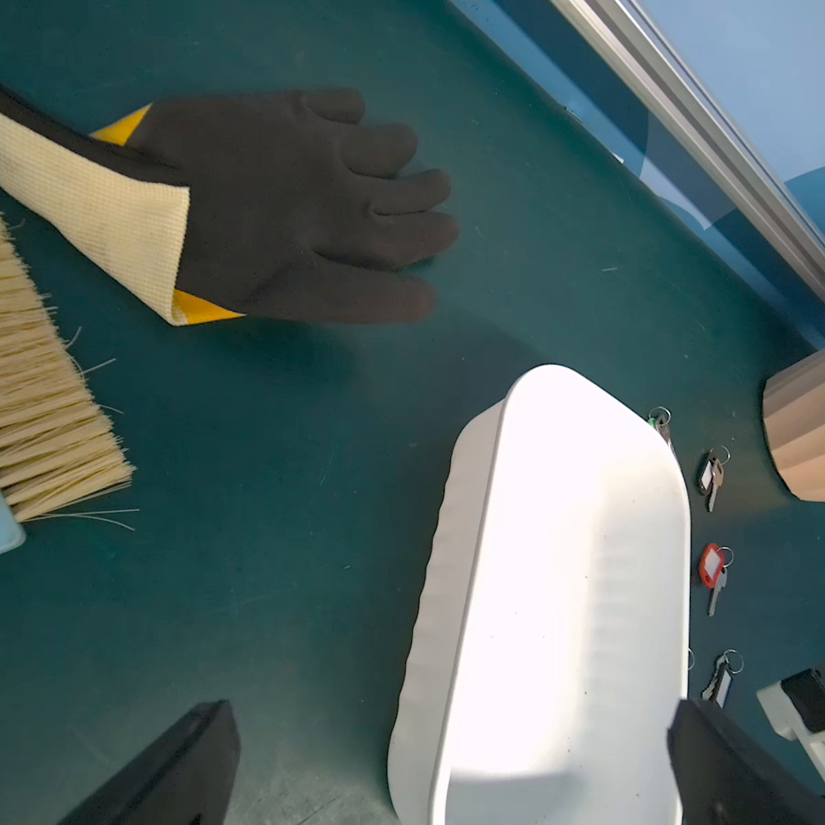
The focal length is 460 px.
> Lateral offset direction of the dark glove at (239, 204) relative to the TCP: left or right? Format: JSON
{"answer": "left"}
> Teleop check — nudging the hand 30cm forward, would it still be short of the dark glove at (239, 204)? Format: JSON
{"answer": false}
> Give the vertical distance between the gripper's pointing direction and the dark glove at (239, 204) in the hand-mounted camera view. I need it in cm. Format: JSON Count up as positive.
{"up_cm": 8.2}
